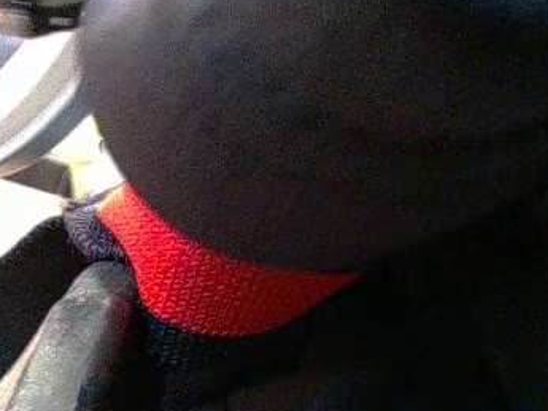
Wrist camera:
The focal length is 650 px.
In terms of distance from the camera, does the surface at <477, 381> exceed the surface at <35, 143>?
no

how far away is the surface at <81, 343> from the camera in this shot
65 millimeters, roughly.

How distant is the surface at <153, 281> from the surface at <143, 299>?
Roughly 2 millimeters in a straight line.

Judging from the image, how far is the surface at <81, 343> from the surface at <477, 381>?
Just about 54 millimeters.

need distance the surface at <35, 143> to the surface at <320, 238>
Around 360 millimeters.

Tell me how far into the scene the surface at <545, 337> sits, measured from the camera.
Depth: 82 millimeters.

